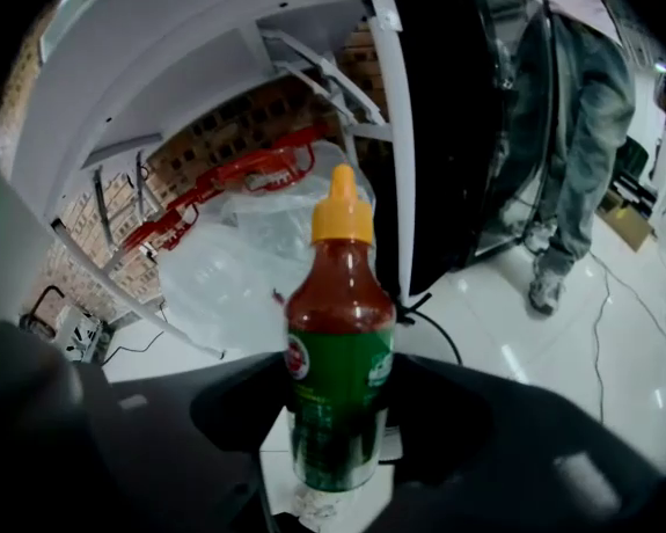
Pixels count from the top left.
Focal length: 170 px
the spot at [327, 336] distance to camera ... 6.3 cm
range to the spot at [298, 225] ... 24.7 cm
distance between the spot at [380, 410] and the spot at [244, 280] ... 33.6 cm
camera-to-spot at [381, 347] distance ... 6.8 cm
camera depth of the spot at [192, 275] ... 27.8 cm
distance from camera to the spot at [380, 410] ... 7.0 cm
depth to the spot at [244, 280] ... 33.5 cm
